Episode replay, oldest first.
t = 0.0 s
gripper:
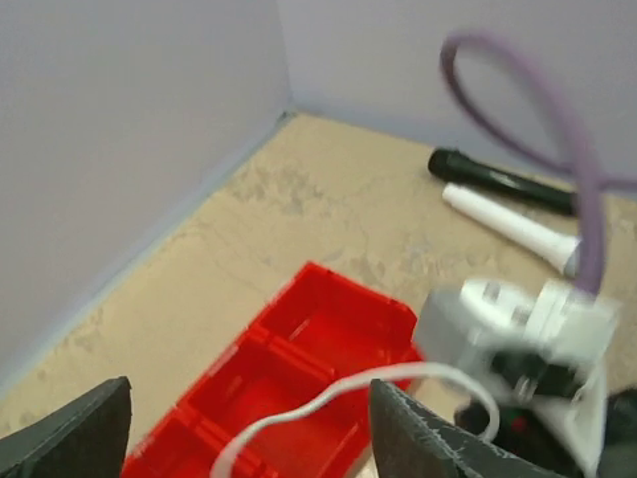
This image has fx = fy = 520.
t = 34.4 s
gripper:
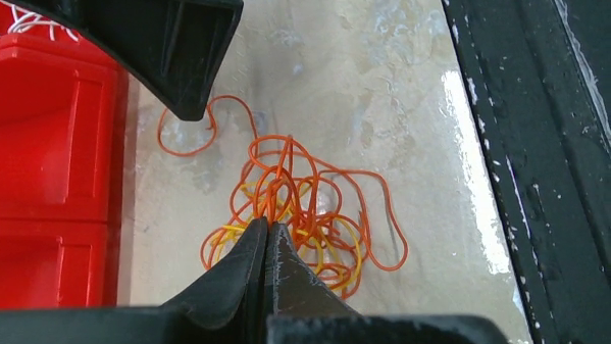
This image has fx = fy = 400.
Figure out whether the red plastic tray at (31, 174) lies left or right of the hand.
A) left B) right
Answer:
A
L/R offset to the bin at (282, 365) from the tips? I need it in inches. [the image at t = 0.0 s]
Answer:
0.7 inches to the right.
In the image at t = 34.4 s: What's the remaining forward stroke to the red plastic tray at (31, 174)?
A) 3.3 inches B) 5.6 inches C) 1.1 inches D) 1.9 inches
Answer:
B
